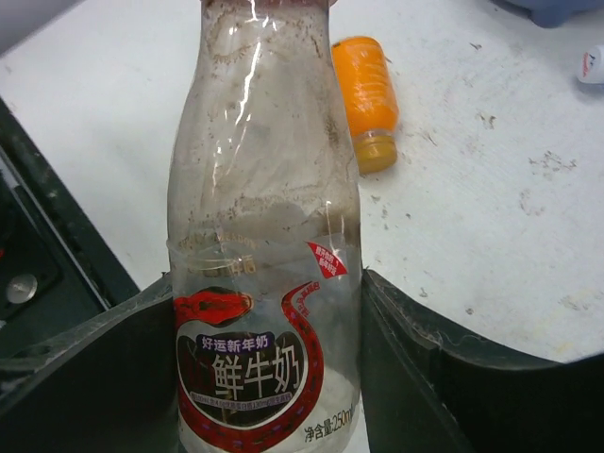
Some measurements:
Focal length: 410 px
point (441,36) depth value = 447mm
sensor-to-point (545,316) distance = 323mm
depth at point (233,378) = 89mm
